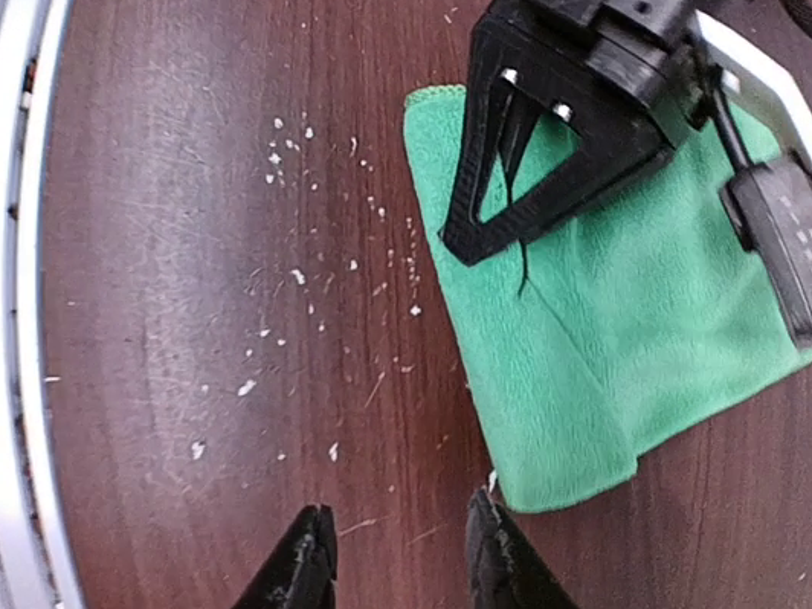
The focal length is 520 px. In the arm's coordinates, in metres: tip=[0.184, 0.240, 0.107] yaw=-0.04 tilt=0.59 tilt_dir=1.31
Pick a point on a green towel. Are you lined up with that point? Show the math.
Green towel: at (643, 327)
Going straight down, the gripper lands at: (366, 437)
Error right in the image ≈ 0.109 m
Error up in the image ≈ 0.037 m
Image right, in the arm's axes = (cos(yaw), sin(yaw)) = (cos(-0.04), sin(-0.04)) = (0.999, -0.040)
Image up, in the arm's axes = (-sin(yaw), cos(yaw)) = (0.040, 0.999)
Move = error right × image right + error up × image up = 0.109 × (0.999, -0.040) + 0.037 × (0.040, 0.999) = (0.110, 0.033) m
Goal = tip + move = (0.184, 0.240) + (0.110, 0.033) = (0.294, 0.273) m
Length of the move = √(0.110² + 0.033²) = 0.115 m
Lined up (within 0.02 m)? 0.115 ≥ 0.02, so no
